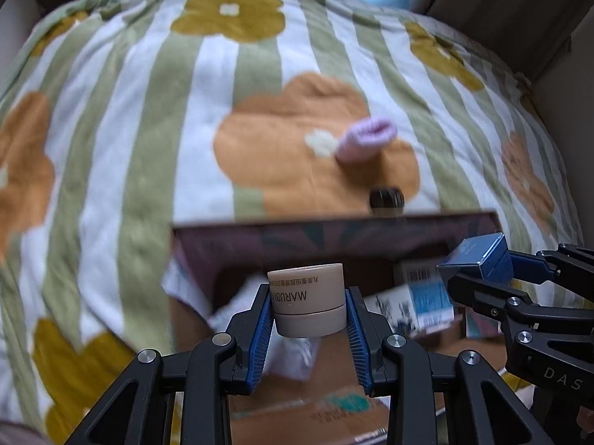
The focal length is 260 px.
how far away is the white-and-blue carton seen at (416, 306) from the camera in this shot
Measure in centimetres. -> Around 27.5 cm.
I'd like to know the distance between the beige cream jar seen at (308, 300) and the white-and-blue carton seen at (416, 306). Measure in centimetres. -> Around 21.4 cm.
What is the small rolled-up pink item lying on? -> The pink item is lying on the flower-patterned striped fabric.
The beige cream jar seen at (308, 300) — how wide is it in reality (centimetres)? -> Around 3.4 cm.
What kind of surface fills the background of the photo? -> Striped floral bedding
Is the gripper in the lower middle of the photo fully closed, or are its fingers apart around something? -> Apart, around an object
